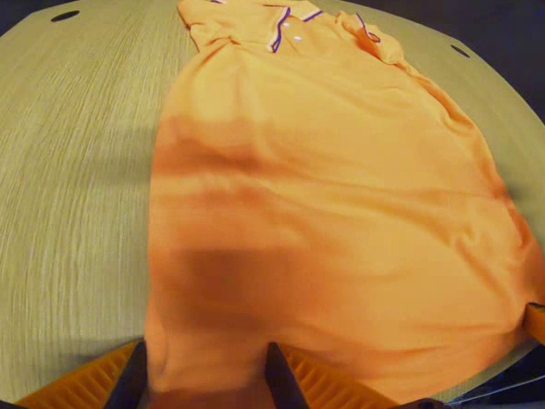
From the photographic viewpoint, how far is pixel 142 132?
0.642ft

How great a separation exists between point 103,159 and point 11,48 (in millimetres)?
407

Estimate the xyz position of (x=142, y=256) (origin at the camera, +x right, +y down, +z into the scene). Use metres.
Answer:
(-0.071, 0.033, 0.149)

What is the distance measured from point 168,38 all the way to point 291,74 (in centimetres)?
16.0

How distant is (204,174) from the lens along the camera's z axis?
18.2cm

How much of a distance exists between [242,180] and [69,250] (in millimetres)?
117

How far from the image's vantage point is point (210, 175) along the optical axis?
0.18 meters

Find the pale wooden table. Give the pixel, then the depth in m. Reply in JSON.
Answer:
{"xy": [12, 196], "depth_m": 0.150}

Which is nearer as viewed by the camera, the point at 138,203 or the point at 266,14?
the point at 138,203

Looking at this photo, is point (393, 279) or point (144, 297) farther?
point (393, 279)

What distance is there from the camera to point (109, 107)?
20.6cm

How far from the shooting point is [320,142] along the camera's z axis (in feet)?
0.69

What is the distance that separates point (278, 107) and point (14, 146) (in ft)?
0.73

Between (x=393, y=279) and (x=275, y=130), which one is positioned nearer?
(x=393, y=279)

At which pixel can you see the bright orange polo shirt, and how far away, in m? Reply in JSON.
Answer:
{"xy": [318, 204], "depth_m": 0.187}

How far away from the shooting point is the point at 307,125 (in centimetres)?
21.9

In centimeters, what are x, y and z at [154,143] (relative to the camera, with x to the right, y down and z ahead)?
(-7.9, -5.0, 19.0)

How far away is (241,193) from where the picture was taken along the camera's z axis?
0.592 feet

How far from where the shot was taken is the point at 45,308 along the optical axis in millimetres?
119
